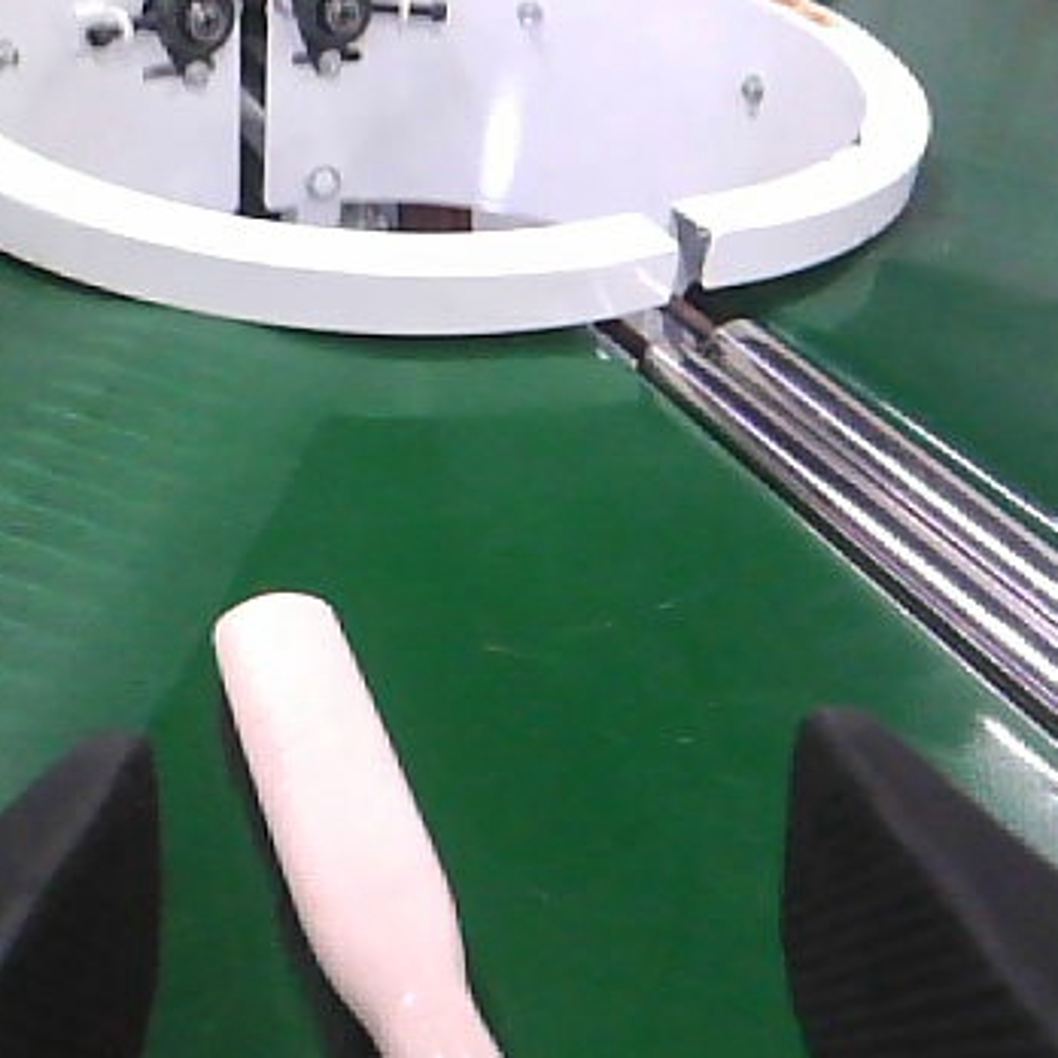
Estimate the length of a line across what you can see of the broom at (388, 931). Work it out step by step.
Physical size ≈ 3.5 cm
Edges: (318, 962), (455, 903)
Apparent size = √((455 − 318)² + (962 − 903)²) = 149 px
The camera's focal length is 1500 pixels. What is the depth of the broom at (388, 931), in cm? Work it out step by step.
Distance = focal length × physical size / apparent size = 1500 × 3.5 / 149 = 35.2 cm
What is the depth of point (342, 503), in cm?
59.6
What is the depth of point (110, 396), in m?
0.637
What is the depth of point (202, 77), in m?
1.123
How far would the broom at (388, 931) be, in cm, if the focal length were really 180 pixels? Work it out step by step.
Distance = focal length × physical size / apparent size = 180 × 3.5 / 149 = 4.2 cm
